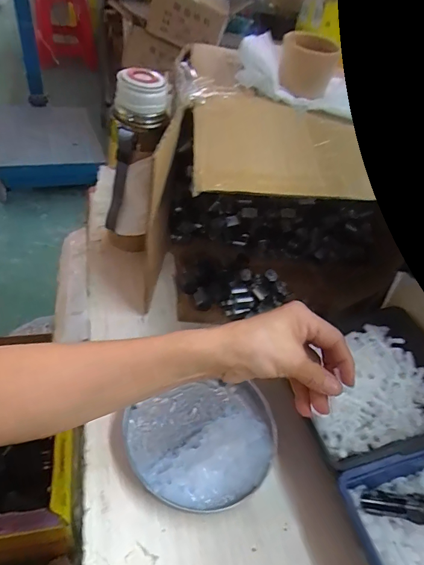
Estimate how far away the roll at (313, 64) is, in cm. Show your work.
Edges: (309, 32), (309, 99)
Real span ≈ 7.6 cm
Span in pixels = 99 - 32 = 67 px
Focal length ≈ 380 px
Distance from the camera = focal length * real span / span in pixels = 380 * 7.6 / 67 = 43.1 cm
